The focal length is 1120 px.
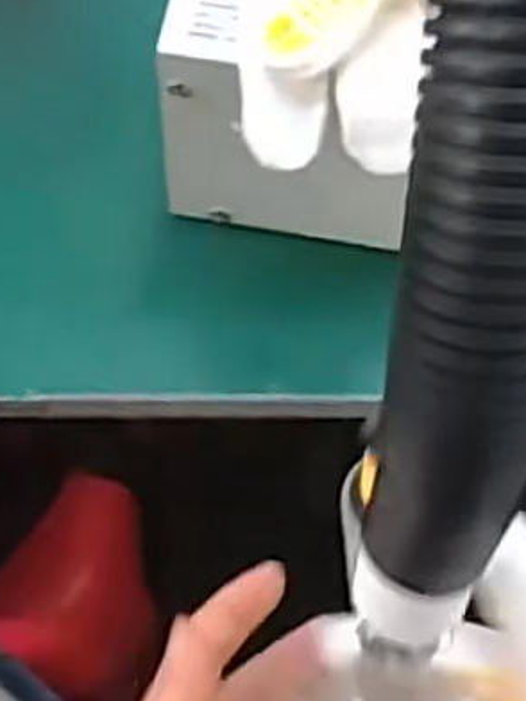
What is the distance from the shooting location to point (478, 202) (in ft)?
0.553

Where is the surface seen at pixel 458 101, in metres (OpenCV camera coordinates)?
(0.029, -0.037, 0.164)

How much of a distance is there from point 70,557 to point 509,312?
535 mm

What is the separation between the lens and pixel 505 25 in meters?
0.160

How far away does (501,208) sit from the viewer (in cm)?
16.9

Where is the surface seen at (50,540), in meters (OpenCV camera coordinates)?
(-0.125, 0.112, 0.655)

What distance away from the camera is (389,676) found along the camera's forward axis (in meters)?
0.347

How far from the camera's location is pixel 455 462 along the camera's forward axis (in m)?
0.202

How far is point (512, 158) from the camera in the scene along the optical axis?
16.6 centimetres

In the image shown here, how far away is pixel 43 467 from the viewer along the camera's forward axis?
63.8cm

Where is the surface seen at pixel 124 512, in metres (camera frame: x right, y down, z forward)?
(-0.086, 0.100, 0.689)

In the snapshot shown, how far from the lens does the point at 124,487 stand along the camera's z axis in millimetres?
681

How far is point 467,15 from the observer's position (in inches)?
6.31
